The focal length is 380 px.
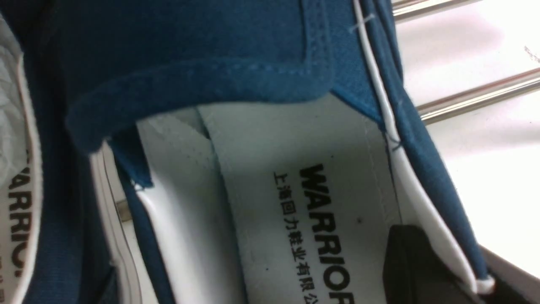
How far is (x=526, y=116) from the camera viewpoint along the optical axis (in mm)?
264

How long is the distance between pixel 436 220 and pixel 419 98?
0.210 meters

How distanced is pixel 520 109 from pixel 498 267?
9.36 inches

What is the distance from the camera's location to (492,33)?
0.288 m

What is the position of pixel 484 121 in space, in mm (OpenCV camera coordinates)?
(145, -24, 261)

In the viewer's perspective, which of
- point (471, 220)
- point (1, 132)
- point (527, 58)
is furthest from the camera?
point (527, 58)

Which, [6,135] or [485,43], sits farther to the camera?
[485,43]

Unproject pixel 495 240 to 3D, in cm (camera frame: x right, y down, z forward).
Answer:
(13.6, 5.1, 23.4)

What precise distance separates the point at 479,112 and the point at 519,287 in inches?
8.89

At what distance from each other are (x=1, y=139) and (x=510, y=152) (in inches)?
11.00

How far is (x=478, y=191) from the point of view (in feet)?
0.800

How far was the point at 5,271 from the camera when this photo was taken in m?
0.131

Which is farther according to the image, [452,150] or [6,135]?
[452,150]

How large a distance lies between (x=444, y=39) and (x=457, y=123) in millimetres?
68

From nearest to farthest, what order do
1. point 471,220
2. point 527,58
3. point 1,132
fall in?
1. point 1,132
2. point 471,220
3. point 527,58

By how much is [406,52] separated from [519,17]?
0.100 meters

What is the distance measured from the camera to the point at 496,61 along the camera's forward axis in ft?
0.914

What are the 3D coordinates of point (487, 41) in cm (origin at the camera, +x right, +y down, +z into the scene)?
(16.1, -8.6, 28.5)

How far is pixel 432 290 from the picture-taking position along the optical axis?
77mm

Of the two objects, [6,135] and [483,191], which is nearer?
[6,135]

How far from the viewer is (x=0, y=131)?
131 mm

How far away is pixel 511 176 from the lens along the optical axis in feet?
0.816

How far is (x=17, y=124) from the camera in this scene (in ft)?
0.440
